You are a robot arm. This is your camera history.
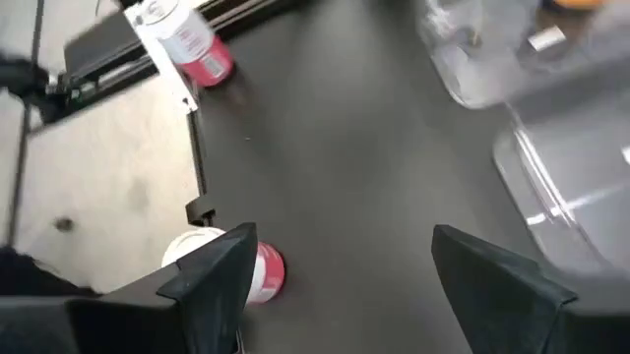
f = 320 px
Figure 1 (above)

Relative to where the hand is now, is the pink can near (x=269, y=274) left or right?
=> left
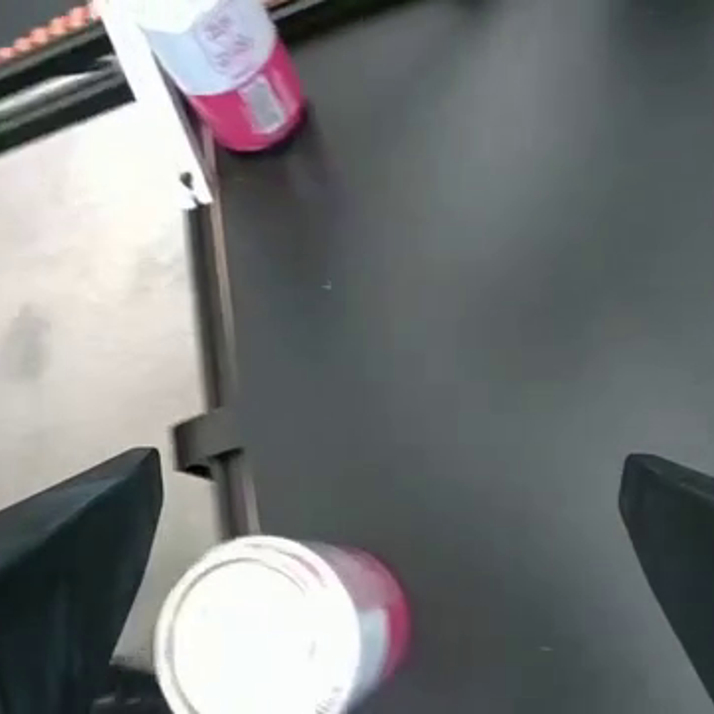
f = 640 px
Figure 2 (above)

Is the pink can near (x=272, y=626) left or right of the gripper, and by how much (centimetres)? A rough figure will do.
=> 3 to the left
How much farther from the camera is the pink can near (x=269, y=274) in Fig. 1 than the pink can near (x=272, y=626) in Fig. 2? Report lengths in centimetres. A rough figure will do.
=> 12
